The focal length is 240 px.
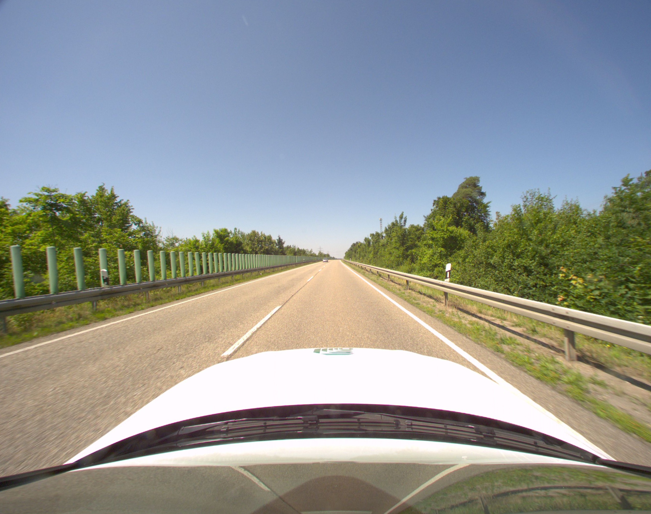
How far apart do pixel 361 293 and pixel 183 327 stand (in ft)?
21.8

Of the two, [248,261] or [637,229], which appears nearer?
[637,229]

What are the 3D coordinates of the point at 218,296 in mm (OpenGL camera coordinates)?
(-4529, -1654, -9907)

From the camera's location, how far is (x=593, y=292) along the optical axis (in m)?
6.43

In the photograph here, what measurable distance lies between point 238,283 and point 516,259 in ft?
46.6

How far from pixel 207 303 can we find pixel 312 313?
13.8 feet

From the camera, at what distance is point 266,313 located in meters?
6.69

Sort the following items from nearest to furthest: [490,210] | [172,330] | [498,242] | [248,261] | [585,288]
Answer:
[172,330] → [585,288] → [498,242] → [248,261] → [490,210]

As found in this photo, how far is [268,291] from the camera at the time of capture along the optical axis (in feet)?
37.0

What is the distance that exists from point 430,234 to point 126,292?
16506 mm

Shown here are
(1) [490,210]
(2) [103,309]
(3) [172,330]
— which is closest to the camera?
(3) [172,330]

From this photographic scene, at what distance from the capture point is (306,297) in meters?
9.37

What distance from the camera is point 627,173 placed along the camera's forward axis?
6549 mm

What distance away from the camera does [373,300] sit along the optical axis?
8.54 meters

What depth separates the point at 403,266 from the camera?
23.9m

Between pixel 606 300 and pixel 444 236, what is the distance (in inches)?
420

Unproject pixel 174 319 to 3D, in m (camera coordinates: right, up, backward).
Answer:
(-4.00, -1.63, -6.29)

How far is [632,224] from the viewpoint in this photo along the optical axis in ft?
22.3

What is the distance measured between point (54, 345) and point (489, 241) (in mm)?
13292

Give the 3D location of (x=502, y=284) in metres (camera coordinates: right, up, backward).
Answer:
(6.72, -1.11, -9.46)

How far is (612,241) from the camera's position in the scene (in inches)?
294

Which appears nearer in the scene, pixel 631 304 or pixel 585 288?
pixel 631 304

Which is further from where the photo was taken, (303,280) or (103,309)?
(303,280)
